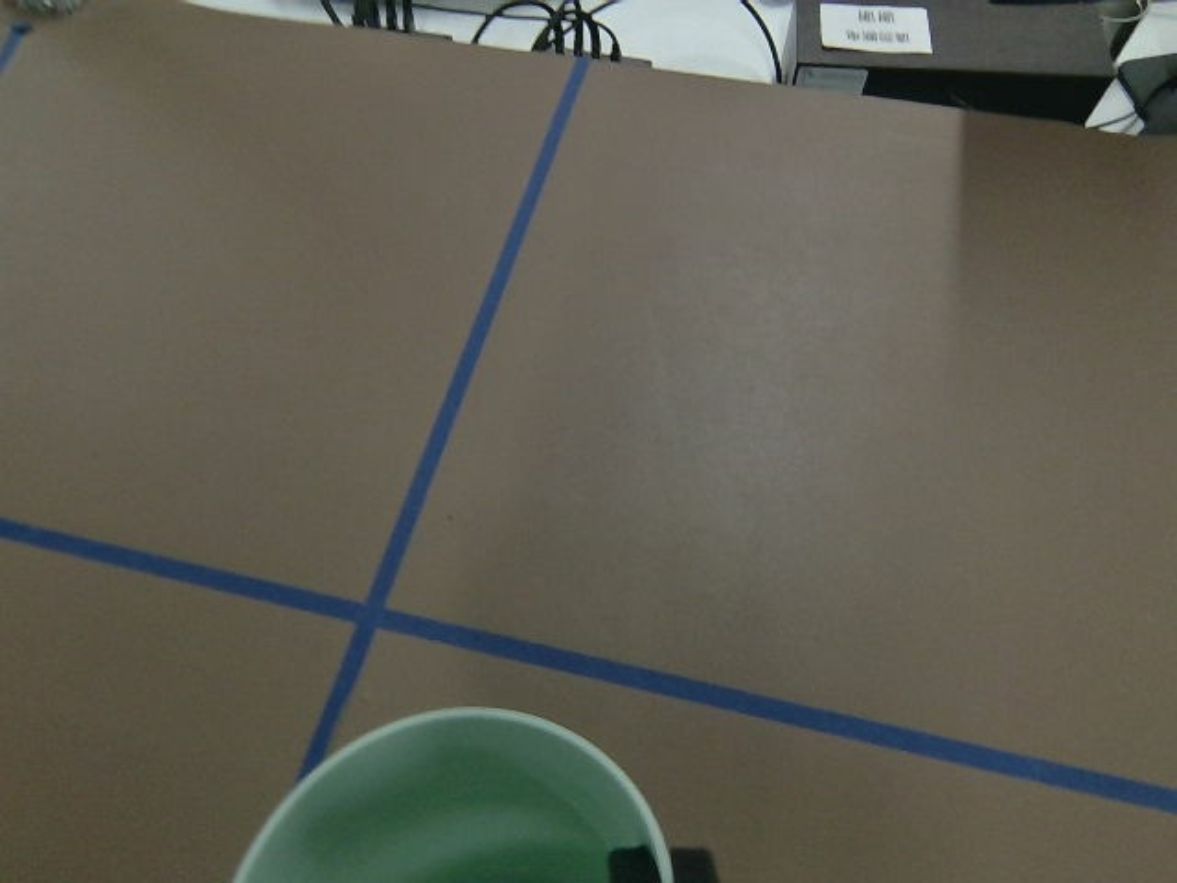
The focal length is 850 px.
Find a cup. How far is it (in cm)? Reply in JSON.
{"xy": [455, 795], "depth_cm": 20.2}
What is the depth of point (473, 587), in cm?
38.8
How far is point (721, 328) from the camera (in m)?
0.444
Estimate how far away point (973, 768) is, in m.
0.363
